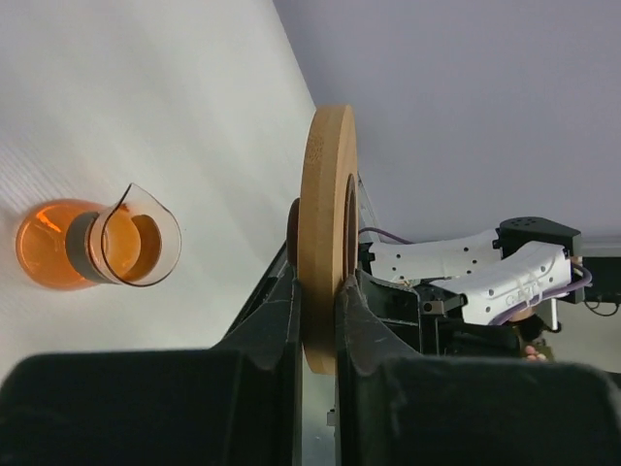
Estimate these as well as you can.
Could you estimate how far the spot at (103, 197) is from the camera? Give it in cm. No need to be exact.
40 cm.

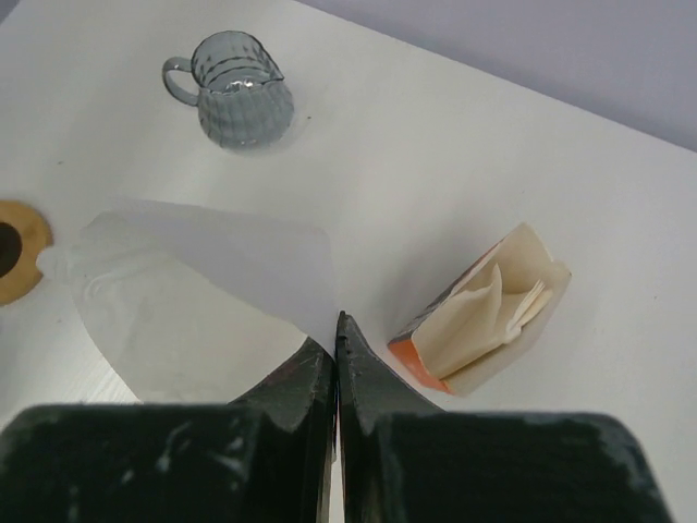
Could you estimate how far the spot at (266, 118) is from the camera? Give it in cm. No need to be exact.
46 cm.

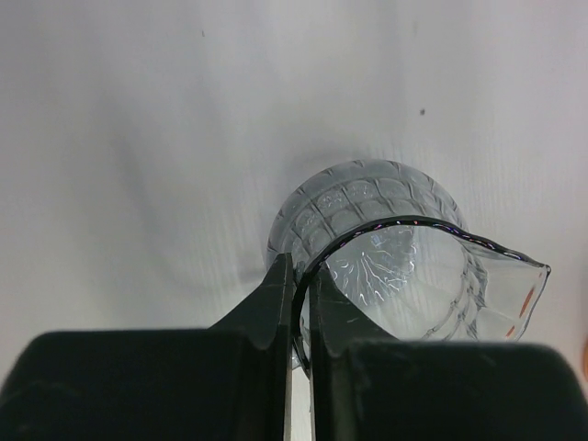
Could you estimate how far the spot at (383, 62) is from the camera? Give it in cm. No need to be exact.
19 cm.

